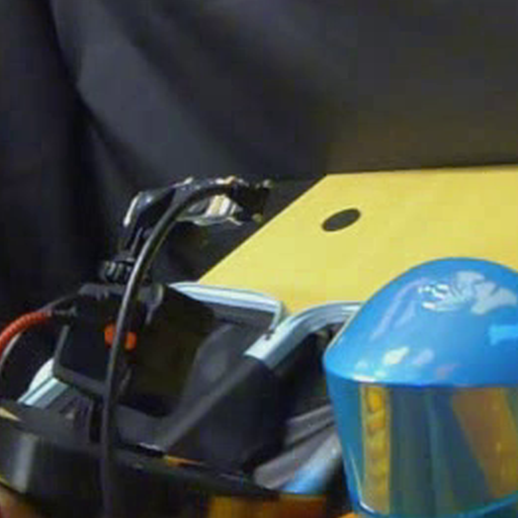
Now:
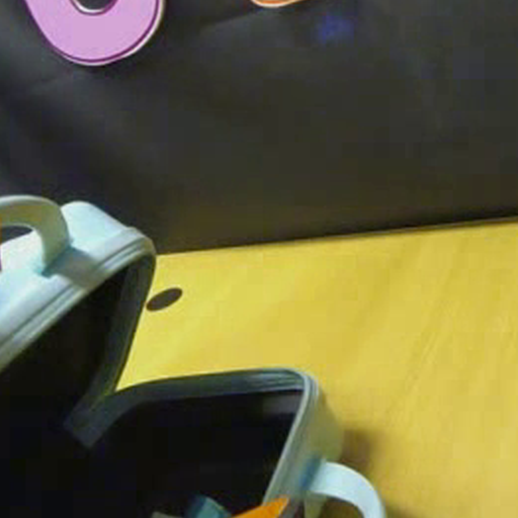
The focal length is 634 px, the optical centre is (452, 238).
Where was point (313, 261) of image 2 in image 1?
[507, 193]
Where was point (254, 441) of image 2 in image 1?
hidden
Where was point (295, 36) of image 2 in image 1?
out of view
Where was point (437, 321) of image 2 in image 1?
out of view
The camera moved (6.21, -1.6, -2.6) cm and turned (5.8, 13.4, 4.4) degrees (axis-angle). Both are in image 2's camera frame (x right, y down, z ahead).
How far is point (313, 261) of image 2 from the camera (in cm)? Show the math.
Match in image 1: (507, 193)
Lens distortion: too large to triangulate
Depth by eye ≈ 79.2 cm
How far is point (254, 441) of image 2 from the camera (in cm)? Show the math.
Match in image 1: hidden, so can't triangulate
Depth by eye ≈ 48.5 cm
